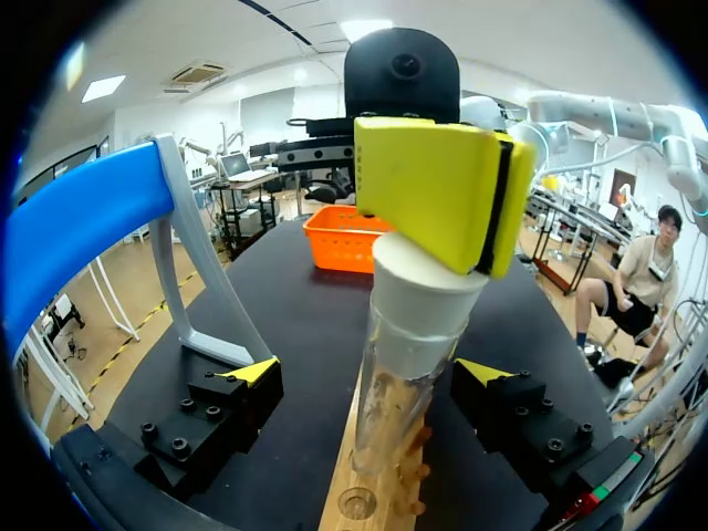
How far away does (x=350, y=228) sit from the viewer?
0.537 m

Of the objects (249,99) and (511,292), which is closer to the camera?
(511,292)

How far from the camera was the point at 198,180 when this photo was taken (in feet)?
7.722

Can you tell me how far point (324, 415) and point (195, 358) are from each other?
200 millimetres

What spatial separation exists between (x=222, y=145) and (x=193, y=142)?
2.501 feet

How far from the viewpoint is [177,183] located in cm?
13.6

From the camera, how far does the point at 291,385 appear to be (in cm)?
23.9

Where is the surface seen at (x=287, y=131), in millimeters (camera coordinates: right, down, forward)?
(-1862, -3470, 4591)

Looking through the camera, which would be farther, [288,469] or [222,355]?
[222,355]

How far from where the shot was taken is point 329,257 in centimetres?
43.5

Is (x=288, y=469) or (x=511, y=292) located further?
(x=511, y=292)

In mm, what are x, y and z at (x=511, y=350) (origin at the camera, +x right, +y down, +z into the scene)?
(215, 108, 286)

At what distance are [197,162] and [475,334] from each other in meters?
4.282

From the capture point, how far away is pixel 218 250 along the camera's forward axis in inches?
86.52

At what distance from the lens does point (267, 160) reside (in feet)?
14.856

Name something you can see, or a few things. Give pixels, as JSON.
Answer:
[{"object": "white stopper", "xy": [425, 305]}, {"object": "test tube", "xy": [397, 386]}]

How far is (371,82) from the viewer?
10.3cm

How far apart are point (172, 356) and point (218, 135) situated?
19.906 ft
